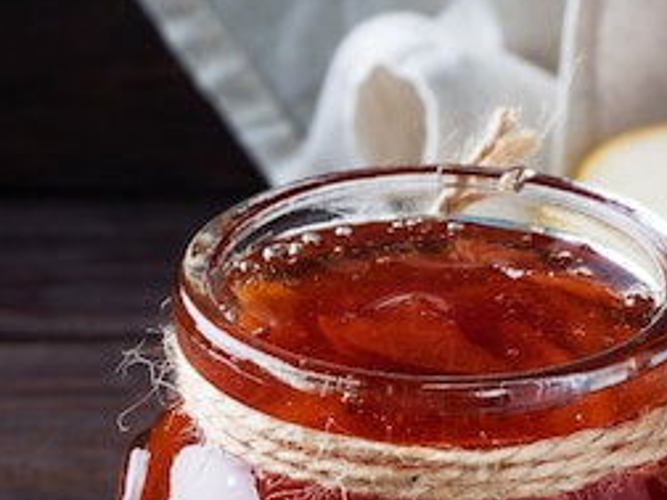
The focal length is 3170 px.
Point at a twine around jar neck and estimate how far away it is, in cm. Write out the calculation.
Location: (430, 461)
Edge pixels: (197, 429), (663, 456)
Size in the image = √((663 - 197)² + (456 - 429)²) = 467 px
Physical size ≈ 6.6 cm
Distance = focal length · physical size / size in the image = 3170 · 6.6 / 467 = 44.8 cm
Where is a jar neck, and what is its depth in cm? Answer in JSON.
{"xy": [443, 403], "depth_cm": 43.9}
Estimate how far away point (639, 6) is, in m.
0.691
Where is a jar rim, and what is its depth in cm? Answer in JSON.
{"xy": [485, 202], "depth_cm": 50.0}
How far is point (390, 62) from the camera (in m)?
0.667
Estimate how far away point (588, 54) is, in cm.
68.2
